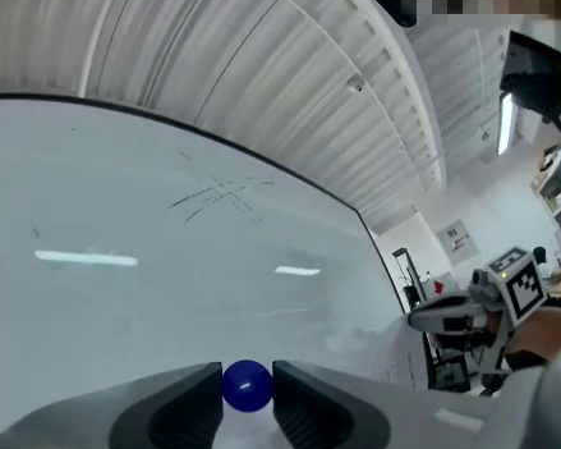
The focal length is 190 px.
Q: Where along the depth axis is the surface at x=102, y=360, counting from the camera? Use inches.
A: Its depth is about 2.7 in.
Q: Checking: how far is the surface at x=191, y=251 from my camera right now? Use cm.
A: The camera is 16.6 cm from the surface at x=191, y=251.
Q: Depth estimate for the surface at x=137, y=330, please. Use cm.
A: Estimated at 9.5 cm.
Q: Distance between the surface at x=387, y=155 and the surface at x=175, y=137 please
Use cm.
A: Estimated: 252.9 cm.
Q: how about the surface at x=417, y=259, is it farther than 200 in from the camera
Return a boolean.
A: False
